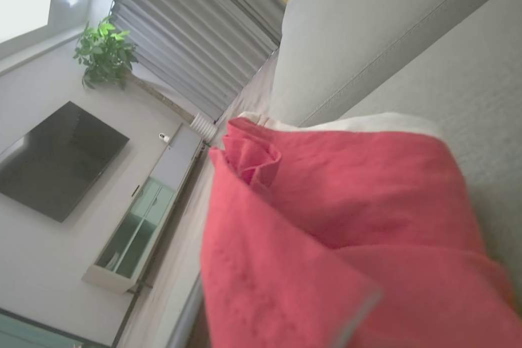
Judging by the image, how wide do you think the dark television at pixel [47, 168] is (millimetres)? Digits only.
743
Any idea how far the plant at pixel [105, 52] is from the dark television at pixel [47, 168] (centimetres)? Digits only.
161
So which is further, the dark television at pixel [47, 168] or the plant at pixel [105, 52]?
plant
